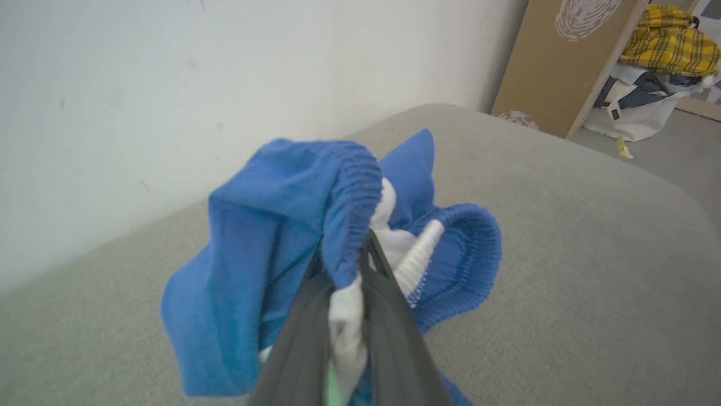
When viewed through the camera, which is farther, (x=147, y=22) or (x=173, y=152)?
(x=173, y=152)

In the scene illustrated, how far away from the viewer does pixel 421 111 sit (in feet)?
2.06

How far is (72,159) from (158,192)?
0.10 m

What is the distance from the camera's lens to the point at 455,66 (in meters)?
0.73

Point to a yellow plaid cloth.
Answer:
(670,40)

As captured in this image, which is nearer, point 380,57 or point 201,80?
point 201,80

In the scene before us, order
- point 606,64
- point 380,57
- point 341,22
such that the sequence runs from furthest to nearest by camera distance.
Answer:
1. point 606,64
2. point 380,57
3. point 341,22

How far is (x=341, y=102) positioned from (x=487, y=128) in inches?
11.43

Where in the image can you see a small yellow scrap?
(622,148)

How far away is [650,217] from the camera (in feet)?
1.06

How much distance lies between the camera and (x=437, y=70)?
683mm

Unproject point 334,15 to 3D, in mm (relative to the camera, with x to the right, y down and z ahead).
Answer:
(-39, -286, 436)

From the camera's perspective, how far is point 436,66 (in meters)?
0.67

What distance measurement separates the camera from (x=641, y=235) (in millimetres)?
300

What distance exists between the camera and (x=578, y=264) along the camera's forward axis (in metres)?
0.27

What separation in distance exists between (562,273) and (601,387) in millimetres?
99

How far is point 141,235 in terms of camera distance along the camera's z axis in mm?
330

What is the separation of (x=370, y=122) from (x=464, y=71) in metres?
0.36

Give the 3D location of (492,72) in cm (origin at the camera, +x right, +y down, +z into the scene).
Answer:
(42.3, -39.5, 87.7)

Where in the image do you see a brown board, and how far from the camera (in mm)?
(558, 61), 782 mm
